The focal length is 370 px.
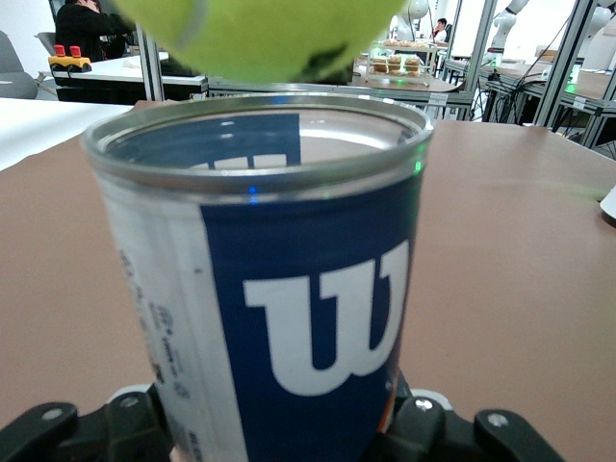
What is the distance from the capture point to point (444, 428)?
101 mm

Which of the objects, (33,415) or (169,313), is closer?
(169,313)

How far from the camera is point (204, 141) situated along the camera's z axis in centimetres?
11.6

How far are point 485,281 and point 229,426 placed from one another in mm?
380

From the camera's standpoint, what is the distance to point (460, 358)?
0.30 metres

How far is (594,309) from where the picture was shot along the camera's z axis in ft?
1.20

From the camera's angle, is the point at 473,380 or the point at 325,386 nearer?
the point at 325,386

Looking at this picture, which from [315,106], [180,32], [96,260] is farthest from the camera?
[96,260]

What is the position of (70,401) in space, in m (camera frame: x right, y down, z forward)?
(-0.162, 0.112, 0.249)

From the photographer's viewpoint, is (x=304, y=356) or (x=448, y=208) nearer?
(x=304, y=356)

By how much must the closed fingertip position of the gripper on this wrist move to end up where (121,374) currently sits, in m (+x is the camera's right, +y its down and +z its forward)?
(-0.128, 0.040, 0.106)

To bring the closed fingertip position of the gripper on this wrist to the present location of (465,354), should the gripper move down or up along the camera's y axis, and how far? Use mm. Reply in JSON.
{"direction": "down", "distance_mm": 37}

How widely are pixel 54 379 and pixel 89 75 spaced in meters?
1.74

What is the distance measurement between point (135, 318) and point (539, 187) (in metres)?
0.68

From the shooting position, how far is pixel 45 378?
26.4cm

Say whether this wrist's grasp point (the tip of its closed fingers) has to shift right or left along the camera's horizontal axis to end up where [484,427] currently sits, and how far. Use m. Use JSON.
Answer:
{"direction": "right", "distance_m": 0.058}

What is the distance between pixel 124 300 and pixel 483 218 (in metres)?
0.47

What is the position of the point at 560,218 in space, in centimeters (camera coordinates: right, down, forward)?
(37.2, -2.6, 55.2)

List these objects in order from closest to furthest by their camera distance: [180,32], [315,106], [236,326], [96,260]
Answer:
1. [236,326]
2. [180,32]
3. [315,106]
4. [96,260]

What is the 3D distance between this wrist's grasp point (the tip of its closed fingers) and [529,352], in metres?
0.25

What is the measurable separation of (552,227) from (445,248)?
19.1 cm

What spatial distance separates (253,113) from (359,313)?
7.8 cm

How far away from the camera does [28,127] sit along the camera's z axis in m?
0.83

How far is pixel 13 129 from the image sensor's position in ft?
2.66

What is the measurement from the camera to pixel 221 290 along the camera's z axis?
6.5 centimetres

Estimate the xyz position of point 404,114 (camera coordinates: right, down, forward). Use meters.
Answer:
(0.025, -0.033, 0.100)

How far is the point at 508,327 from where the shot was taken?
1.107ft
